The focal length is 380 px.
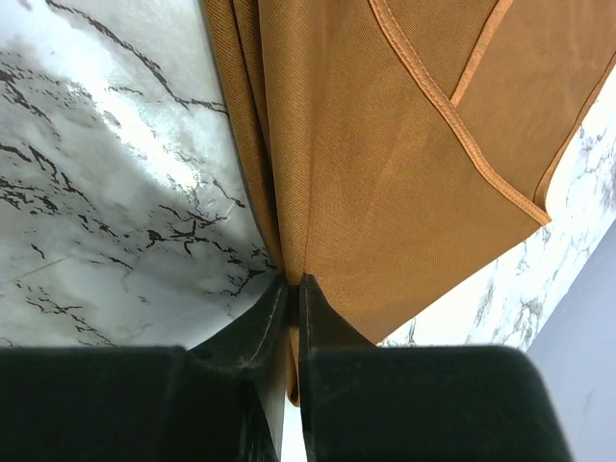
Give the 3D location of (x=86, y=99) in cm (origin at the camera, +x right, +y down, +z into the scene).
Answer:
(-5.5, -3.3, 9.2)

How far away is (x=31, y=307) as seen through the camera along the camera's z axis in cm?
10.1

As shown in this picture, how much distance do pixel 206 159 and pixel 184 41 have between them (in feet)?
0.108

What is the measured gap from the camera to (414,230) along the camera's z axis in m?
0.195

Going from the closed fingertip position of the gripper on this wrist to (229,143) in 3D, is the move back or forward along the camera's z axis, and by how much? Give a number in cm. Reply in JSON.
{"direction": "back", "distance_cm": 3.0}

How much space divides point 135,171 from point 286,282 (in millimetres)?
62

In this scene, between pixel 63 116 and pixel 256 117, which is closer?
pixel 63 116

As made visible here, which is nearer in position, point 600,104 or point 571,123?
point 571,123

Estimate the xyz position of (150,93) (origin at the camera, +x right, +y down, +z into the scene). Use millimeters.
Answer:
(-43, -37, 100)

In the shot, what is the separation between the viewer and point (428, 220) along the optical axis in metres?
0.200

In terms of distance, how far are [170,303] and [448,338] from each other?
230 mm

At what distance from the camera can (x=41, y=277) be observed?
0.100 meters

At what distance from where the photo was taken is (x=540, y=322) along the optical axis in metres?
0.451

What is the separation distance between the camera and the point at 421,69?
155 mm

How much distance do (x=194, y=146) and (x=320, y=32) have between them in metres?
0.053

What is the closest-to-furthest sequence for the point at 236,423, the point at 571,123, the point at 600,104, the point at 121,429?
the point at 121,429
the point at 236,423
the point at 571,123
the point at 600,104

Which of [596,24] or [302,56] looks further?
[596,24]

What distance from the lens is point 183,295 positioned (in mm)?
130

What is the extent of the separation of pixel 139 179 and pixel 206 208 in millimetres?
23

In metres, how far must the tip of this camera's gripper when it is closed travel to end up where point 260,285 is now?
0.014

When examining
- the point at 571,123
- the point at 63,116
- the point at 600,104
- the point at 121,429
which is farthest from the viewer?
the point at 600,104

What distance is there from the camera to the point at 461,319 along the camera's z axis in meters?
0.293

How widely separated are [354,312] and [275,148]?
10.0cm

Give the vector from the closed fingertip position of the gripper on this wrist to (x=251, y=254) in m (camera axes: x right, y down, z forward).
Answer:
(-0.016, -0.012, -0.008)

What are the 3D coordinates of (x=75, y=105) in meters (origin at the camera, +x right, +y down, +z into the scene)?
(-0.057, -0.031, 0.091)

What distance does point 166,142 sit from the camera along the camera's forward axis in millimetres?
107

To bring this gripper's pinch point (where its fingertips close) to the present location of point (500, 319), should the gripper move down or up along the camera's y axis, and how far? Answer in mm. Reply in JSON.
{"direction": "down", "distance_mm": 61}
